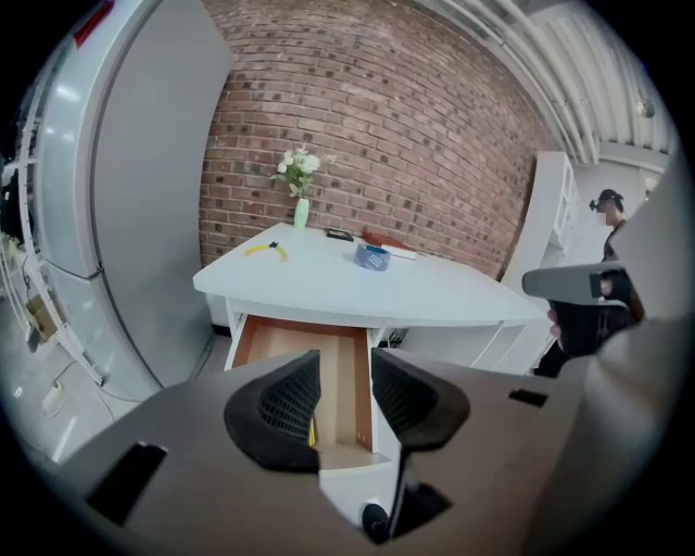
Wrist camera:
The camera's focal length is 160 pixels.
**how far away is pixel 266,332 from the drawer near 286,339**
~5.4 centimeters.

